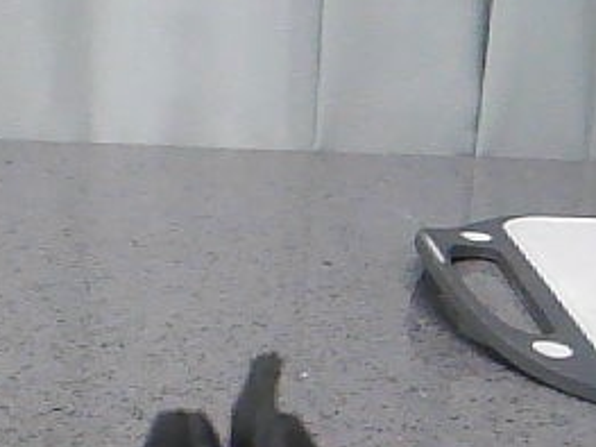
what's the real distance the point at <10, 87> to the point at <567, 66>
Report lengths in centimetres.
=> 38.8 cm
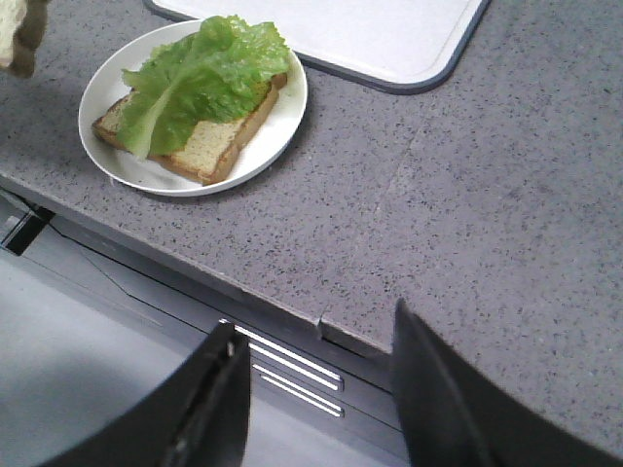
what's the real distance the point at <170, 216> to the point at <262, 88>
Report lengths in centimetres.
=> 12.2 cm
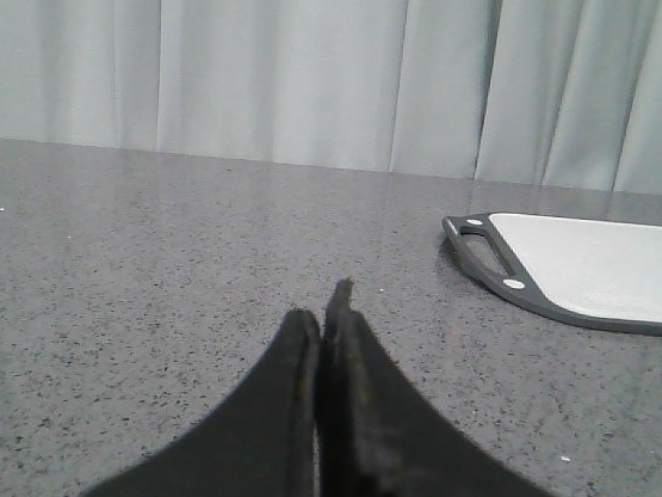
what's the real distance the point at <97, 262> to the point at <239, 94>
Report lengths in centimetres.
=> 39.0 cm
